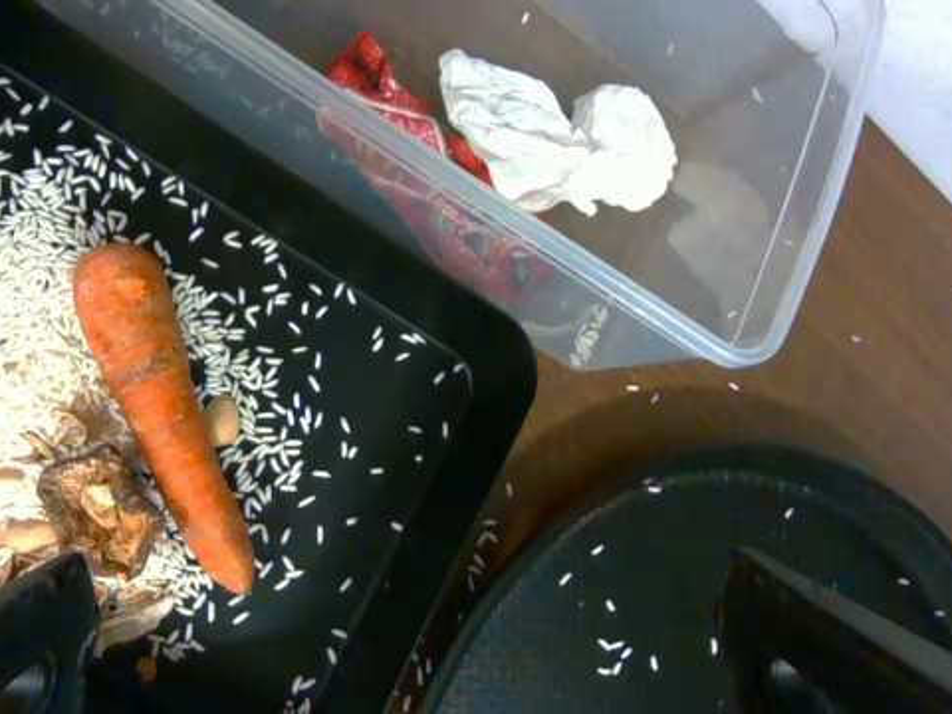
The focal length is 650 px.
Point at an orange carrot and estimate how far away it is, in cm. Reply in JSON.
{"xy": [125, 310], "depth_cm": 21.2}
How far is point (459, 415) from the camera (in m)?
0.275
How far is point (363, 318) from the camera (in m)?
0.269
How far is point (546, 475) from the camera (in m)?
0.287
